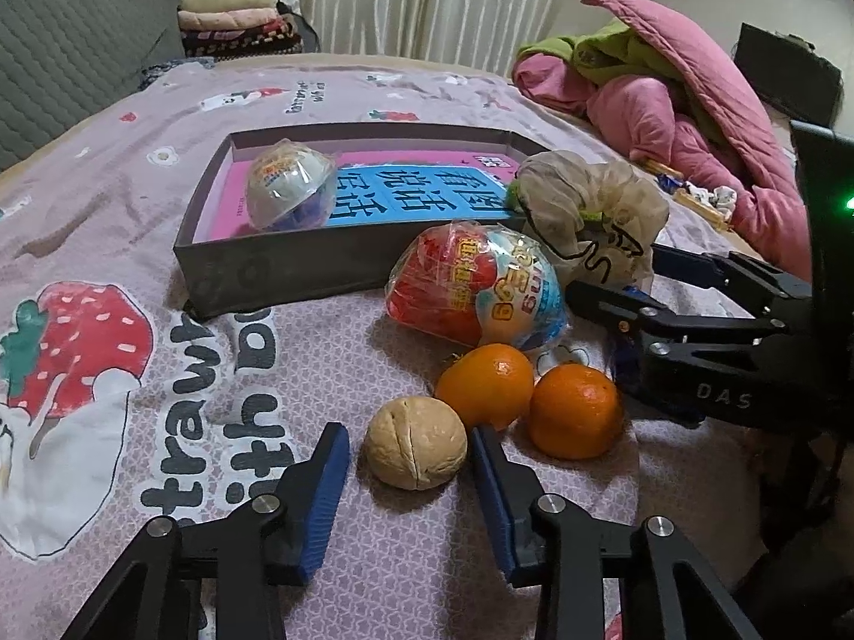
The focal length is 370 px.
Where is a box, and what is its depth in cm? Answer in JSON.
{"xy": [237, 268], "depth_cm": 14.3}
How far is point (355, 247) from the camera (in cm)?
15.6
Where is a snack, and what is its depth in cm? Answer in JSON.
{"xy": [470, 284], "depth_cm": 13.3}
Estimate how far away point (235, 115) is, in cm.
39.6
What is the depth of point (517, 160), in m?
0.354
